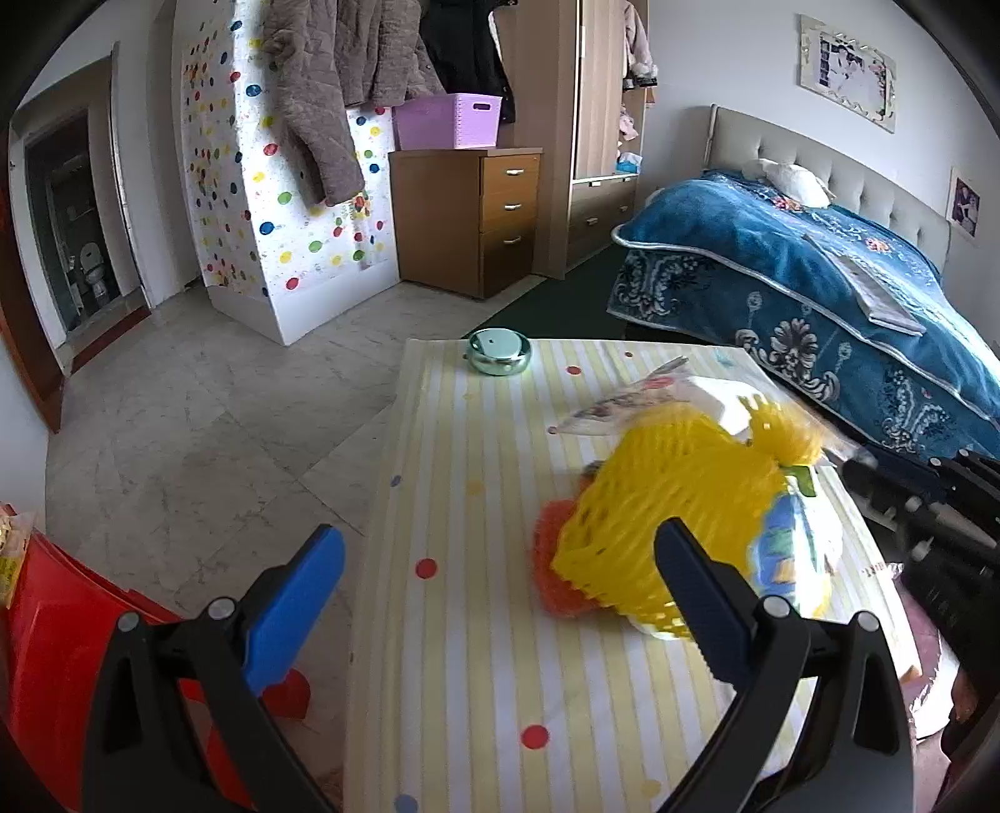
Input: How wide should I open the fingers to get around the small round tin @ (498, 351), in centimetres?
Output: 6.8 centimetres
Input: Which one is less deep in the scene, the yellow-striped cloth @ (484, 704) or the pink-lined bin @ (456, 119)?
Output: the yellow-striped cloth
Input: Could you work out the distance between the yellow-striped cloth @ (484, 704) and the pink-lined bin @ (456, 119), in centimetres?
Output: 145.3 centimetres
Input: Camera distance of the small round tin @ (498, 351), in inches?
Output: 15.2 inches
